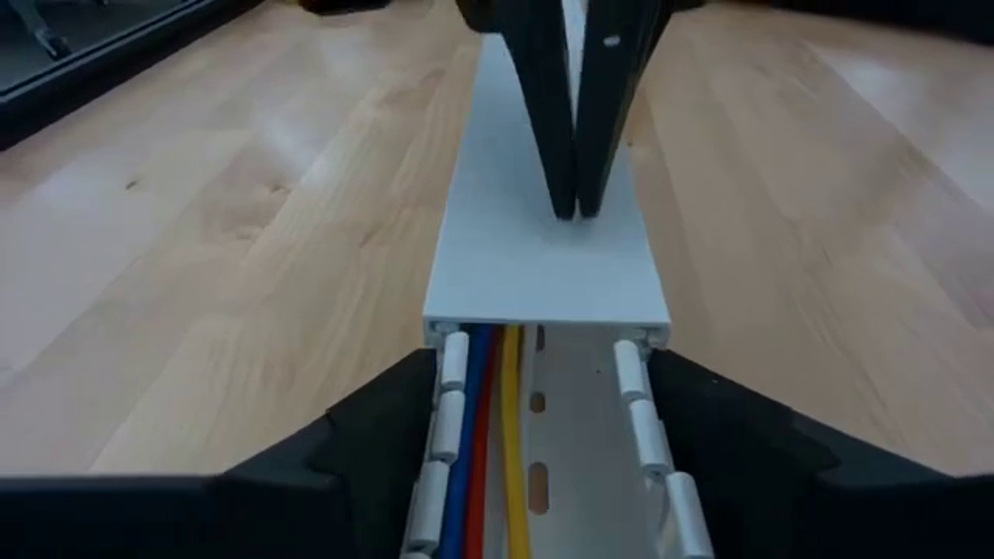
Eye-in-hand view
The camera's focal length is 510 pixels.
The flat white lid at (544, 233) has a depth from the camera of 118 mm.
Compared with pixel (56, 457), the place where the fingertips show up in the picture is higher.
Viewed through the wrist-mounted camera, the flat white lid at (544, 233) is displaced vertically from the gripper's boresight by 26 mm up.
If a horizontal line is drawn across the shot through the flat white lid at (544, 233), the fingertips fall below it.
